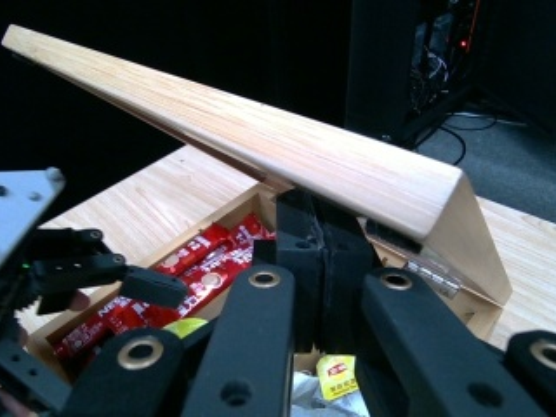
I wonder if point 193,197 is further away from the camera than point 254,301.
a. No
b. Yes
b

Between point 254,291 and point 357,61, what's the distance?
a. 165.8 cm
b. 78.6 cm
a

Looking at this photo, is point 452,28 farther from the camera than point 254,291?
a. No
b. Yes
b

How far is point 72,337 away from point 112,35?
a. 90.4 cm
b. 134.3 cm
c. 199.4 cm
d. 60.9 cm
a

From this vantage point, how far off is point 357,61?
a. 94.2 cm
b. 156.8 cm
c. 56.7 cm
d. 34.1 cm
b

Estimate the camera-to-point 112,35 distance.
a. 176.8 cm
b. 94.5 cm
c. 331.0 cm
b

